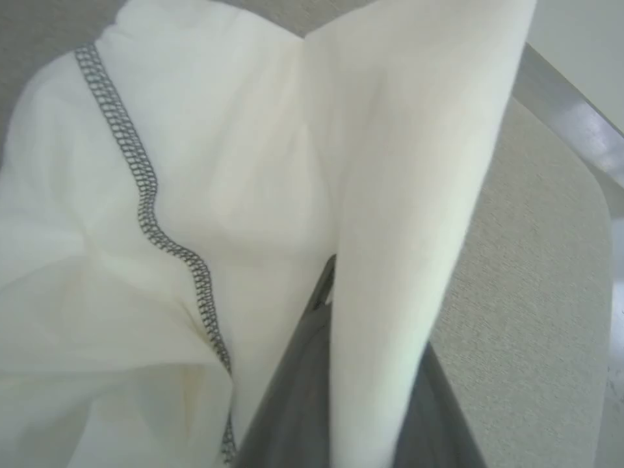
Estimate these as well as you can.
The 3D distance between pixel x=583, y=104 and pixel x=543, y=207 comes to 95.5 cm.
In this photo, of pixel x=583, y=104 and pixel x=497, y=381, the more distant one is pixel x=583, y=104.
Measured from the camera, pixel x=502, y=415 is 19.4 cm away.
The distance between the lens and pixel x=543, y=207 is 25.4 cm.
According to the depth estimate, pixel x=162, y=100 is 13.4 cm from the camera.
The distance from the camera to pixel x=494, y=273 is 21.4 cm.
